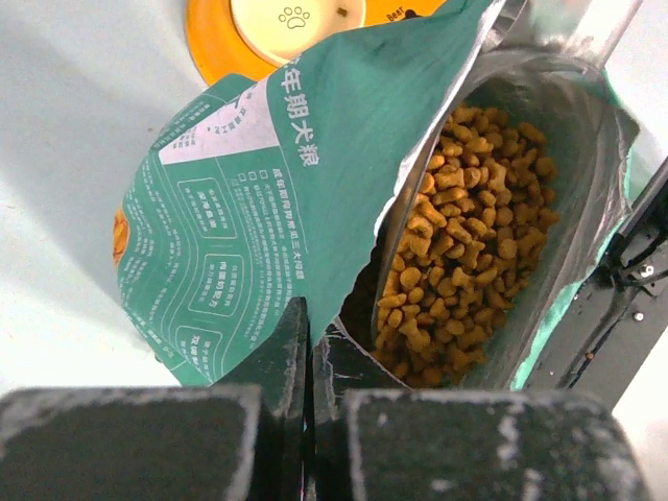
**Question:** Give me the depth of pixel (195, 91). I need it in inches. Answer in JSON.
**Answer:** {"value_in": 17.4}

**Question:** What's the distance from my viewpoint to pixel (407, 75)? I need it in inches. Answer in JSON.
**Answer:** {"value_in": 4.8}

**Question:** Pixel (458, 47) or pixel (558, 366), farther from camera? Answer in JSON.
**Answer:** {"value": "pixel (558, 366)"}

**Question:** please estimate depth for pixel (637, 271)
I need it in inches. Answer in JSON.
**Answer:** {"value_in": 20.9}

